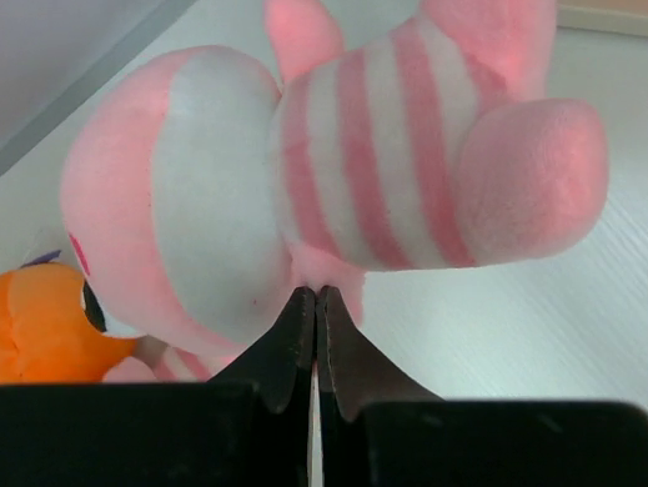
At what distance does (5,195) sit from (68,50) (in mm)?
138

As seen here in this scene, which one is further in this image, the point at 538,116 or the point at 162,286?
the point at 162,286

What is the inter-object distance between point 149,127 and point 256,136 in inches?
1.31

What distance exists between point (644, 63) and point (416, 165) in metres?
0.29

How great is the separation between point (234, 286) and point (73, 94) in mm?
353

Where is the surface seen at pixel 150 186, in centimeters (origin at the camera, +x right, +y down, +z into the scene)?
(-5.3, -1.7, 14.6)

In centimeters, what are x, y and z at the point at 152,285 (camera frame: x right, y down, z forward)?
(-5.2, 1.3, 14.8)

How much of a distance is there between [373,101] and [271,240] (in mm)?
51

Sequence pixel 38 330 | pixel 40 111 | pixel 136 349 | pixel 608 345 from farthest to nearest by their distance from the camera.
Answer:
1. pixel 40 111
2. pixel 136 349
3. pixel 608 345
4. pixel 38 330

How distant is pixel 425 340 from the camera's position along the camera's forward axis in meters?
0.35

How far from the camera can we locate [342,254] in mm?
146

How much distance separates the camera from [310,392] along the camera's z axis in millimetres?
87

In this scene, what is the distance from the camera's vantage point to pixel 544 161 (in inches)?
4.28

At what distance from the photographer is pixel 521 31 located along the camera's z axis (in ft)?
0.40

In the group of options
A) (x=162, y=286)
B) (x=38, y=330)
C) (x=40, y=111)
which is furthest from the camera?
(x=40, y=111)

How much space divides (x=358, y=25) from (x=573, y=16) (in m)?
0.15

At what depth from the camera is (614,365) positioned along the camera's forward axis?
1.067 ft

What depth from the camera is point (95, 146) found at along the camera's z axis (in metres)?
0.15

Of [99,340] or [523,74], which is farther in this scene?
[99,340]

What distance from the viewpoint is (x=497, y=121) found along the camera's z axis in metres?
0.12

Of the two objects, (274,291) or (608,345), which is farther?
(608,345)

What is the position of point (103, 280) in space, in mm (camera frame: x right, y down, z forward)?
(-69, 12, 151)

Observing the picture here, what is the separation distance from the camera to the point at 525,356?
0.34 meters
